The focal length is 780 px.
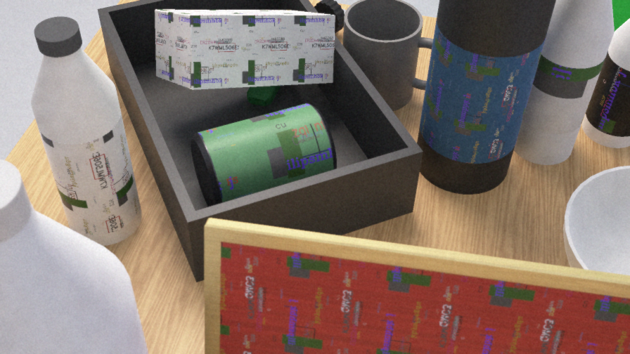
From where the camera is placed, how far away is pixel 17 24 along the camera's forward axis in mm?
2262

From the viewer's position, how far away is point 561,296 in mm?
394

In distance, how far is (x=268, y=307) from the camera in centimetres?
42.5

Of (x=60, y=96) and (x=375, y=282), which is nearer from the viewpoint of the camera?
(x=375, y=282)

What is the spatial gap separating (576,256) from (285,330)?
0.857ft

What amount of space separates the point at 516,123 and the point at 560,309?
295mm

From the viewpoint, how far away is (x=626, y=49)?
2.257 ft

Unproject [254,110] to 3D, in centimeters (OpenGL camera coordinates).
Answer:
(-6.1, 6.6, -78.0)

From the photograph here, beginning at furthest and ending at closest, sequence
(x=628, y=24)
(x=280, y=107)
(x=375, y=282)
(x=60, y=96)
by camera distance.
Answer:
(x=280, y=107)
(x=628, y=24)
(x=60, y=96)
(x=375, y=282)

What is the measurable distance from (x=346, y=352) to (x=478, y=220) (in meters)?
0.293

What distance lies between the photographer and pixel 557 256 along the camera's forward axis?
2.175 ft

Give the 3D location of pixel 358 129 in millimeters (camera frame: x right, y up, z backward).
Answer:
(41, 45, -737)

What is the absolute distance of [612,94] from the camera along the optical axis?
721 millimetres

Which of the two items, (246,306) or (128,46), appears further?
(128,46)

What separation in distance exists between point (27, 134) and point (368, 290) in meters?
0.471

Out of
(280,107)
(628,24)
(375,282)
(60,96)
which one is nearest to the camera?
(375,282)

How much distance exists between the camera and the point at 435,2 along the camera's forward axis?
238.5 cm

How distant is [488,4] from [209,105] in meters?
0.321

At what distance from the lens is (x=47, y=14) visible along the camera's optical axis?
2299mm

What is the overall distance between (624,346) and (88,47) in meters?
0.647

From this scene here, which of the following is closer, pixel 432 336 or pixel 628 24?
pixel 432 336

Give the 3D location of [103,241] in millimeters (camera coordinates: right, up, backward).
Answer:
(-177, -55, -657)

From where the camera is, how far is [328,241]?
0.400 m
